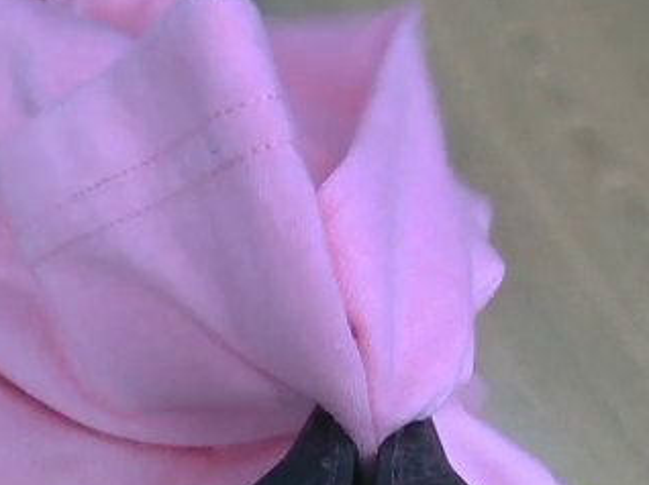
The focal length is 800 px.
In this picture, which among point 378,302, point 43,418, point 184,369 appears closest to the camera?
point 378,302

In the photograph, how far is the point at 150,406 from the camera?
0.15 metres

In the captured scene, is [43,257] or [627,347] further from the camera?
[627,347]

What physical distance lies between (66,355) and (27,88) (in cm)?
5.7

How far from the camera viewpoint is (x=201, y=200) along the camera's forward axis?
5.33 inches

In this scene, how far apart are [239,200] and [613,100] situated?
0.948ft

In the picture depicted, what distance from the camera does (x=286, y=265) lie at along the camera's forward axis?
0.12 m

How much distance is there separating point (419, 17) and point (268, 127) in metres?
0.24

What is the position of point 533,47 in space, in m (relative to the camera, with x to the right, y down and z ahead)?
(0.094, -0.087, 0.361)

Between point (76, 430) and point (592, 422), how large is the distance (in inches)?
10.86

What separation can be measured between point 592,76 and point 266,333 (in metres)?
0.29

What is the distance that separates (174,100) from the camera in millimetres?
138

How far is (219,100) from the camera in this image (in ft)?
0.43

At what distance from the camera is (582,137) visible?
36.6cm

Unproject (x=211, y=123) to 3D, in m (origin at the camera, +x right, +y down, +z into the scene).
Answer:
(-0.018, -0.019, 0.133)

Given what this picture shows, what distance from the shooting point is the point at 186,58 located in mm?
135

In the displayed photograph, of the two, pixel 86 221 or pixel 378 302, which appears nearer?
pixel 378 302

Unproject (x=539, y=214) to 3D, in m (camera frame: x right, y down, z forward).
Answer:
(0.099, -0.013, 0.361)

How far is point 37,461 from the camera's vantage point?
0.16 m

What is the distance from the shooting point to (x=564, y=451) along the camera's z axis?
0.36 meters

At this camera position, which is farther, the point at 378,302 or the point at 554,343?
the point at 554,343

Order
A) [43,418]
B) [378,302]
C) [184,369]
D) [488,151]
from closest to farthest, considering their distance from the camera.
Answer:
[378,302] → [184,369] → [43,418] → [488,151]

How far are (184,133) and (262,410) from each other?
4.9 cm
